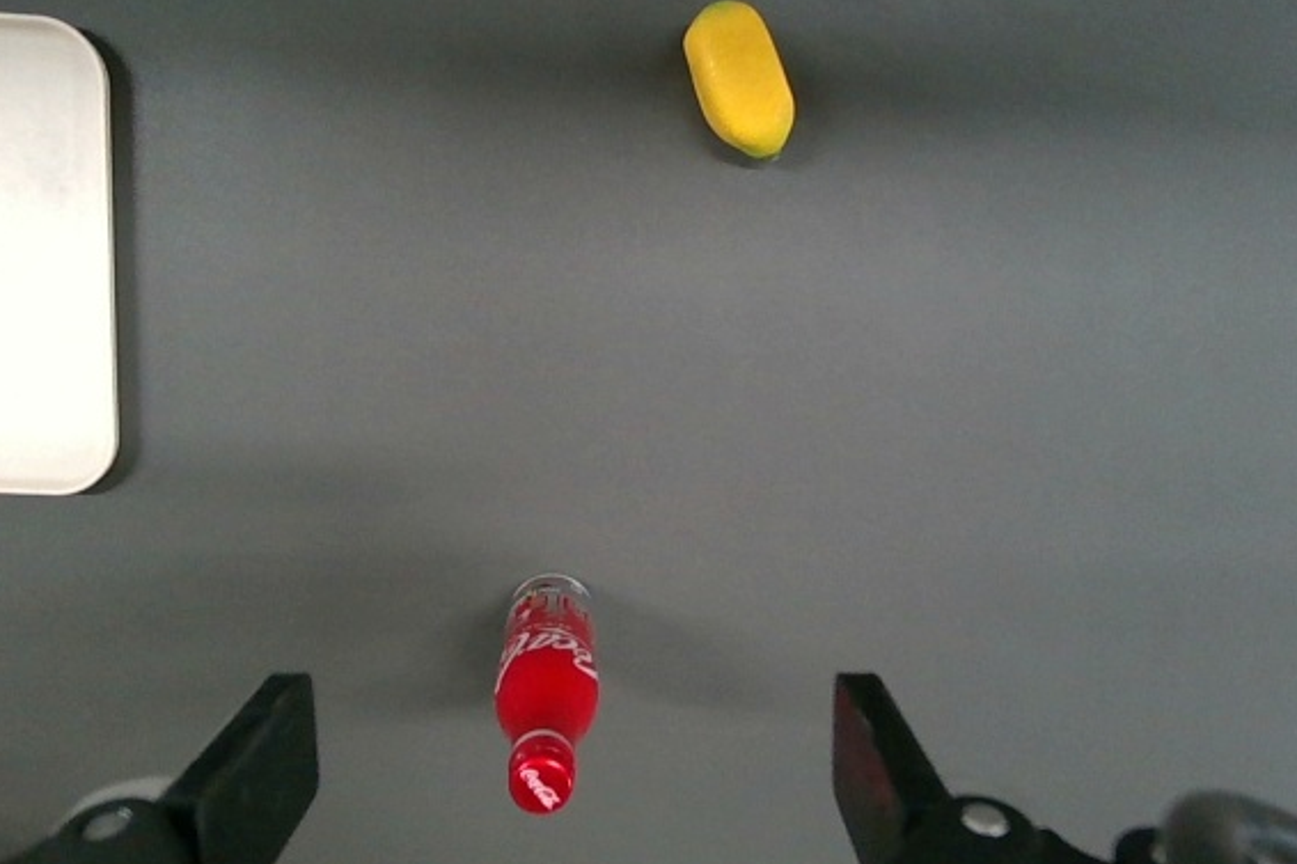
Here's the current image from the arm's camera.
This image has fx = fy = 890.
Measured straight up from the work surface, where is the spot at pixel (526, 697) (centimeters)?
About 13.4 cm
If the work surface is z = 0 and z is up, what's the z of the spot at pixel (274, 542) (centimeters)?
About 0.0 cm
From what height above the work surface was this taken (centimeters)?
About 51.9 cm
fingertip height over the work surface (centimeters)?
About 37.2 cm
